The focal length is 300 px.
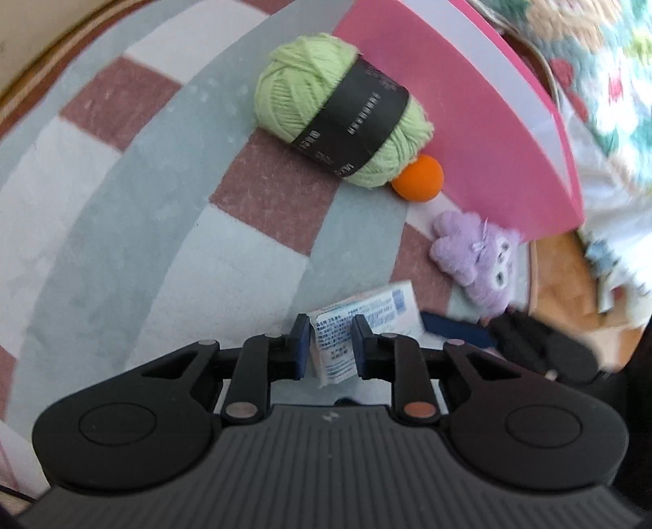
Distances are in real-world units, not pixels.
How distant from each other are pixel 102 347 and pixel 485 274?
275 millimetres

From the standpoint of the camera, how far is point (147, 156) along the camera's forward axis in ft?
0.501

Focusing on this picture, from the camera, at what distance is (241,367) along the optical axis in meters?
0.078

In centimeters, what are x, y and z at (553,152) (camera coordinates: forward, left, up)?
(29.6, -28.8, 12.6)

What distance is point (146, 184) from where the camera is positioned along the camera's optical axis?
5.89 inches

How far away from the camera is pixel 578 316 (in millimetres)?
470

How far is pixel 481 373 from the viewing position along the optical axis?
0.262 feet

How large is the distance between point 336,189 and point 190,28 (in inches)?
7.53

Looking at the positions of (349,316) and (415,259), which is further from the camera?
(415,259)

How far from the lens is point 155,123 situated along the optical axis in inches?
6.25

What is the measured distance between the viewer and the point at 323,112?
15.5 cm

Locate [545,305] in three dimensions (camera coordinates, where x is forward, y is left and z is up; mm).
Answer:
(371, -331, -83)

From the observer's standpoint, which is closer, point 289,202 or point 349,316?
point 349,316

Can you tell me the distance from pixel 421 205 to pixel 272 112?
15.4 centimetres

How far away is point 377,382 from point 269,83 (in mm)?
204

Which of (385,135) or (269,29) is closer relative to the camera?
(385,135)

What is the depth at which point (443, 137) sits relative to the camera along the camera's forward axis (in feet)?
0.719

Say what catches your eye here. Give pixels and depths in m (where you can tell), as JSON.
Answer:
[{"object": "checked rug", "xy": [162, 243], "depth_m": 0.148}, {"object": "purple plush toy", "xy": [477, 252], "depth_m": 0.228}, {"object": "pink box", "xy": [468, 122], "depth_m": 0.197}, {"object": "white packet", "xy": [366, 311]}]
